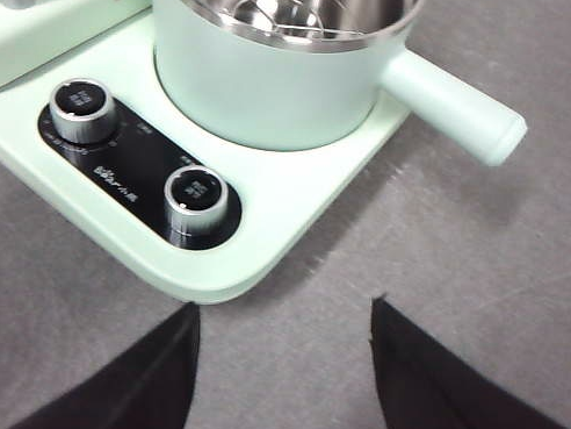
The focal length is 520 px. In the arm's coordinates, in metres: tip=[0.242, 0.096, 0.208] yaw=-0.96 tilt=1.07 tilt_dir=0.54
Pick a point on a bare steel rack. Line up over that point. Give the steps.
Bare steel rack: at (273, 9)
Where the gripper would land: below the image
Offset right in the image ≈ 0.001 m
Offset up in the image ≈ 0.265 m
Image right, in the arm's axes = (cos(yaw), sin(yaw)) = (cos(-0.96), sin(-0.96)) = (0.574, -0.819)
Image up, in the arm's axes = (-sin(yaw), cos(yaw)) = (0.819, 0.574)
Move = offset right × image right + offset up × image up = 0.001 × (0.574, -0.819) + 0.265 × (0.819, 0.574) = (0.218, 0.151) m
Goal = tip + move = (0.242, 0.096) + (0.218, 0.151) = (0.460, 0.247) m
Distance to move = √(0.218² + 0.151²) = 0.265 m
Lined up before the move (within 0.02 m)? 0.265 ≥ 0.02, so no
